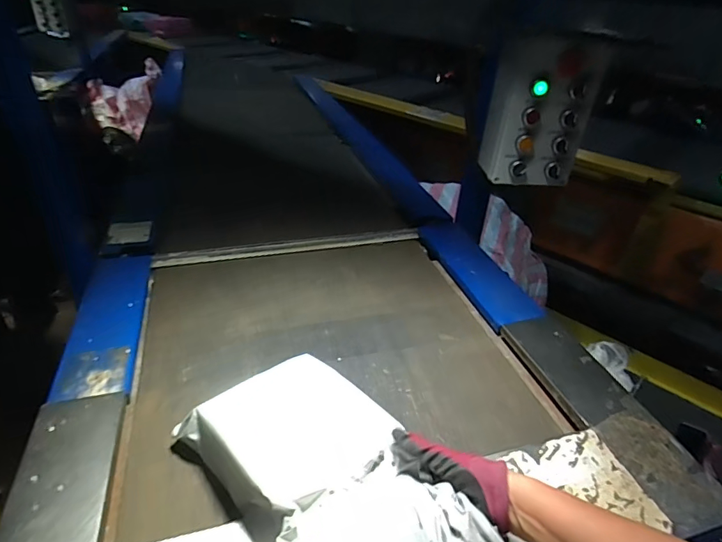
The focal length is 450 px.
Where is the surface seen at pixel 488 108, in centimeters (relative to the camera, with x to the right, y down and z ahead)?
(24.7, -31.4, 86.3)

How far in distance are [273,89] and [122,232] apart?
183.4 centimetres

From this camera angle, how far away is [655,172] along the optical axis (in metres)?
1.64

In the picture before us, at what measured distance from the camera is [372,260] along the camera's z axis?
1.05 m

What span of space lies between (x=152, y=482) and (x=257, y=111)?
198.2cm

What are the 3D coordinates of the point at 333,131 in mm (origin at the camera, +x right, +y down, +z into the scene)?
(-114, -570, 1824)

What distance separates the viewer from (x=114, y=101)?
239.1 centimetres

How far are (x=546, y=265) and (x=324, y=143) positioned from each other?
42.72 inches

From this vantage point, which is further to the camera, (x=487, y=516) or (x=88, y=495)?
(x=88, y=495)

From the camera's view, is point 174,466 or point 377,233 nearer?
point 174,466

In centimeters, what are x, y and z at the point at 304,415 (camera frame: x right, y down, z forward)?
(-7.1, 18.2, 56.3)

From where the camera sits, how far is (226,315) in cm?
83.8

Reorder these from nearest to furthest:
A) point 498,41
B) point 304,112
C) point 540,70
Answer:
point 540,70
point 498,41
point 304,112

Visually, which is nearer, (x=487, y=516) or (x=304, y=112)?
(x=487, y=516)

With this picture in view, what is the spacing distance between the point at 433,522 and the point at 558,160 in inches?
25.23

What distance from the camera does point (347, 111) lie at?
1.99m

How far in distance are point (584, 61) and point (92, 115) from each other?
7.813 feet

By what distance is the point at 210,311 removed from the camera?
842 millimetres

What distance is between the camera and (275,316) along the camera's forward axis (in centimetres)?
84.7

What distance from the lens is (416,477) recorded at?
0.49m

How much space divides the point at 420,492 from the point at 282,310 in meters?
0.47

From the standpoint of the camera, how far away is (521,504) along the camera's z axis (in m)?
0.43

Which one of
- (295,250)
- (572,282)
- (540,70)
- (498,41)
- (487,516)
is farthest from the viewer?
(572,282)
